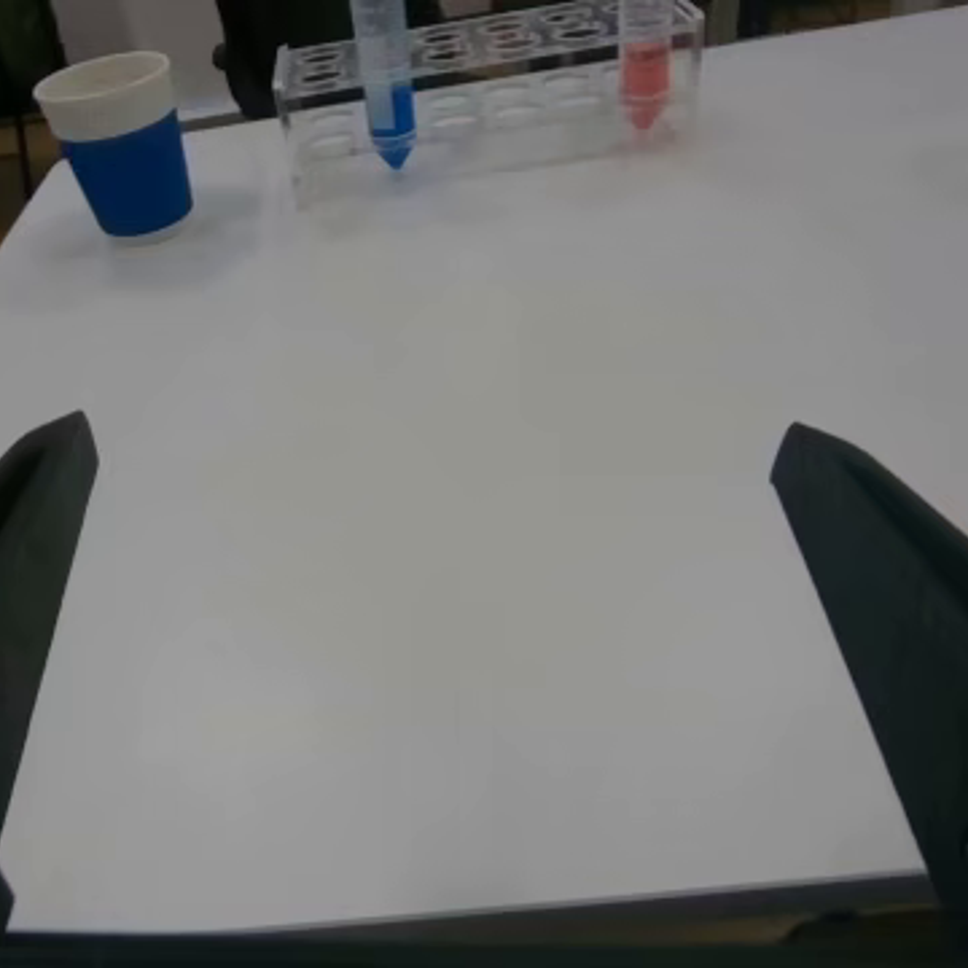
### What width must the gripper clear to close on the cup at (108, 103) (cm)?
Maybe 6.4 centimeters.

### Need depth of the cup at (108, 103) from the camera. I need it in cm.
I'd say 45.7 centimeters.

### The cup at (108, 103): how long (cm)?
around 10.5 centimeters

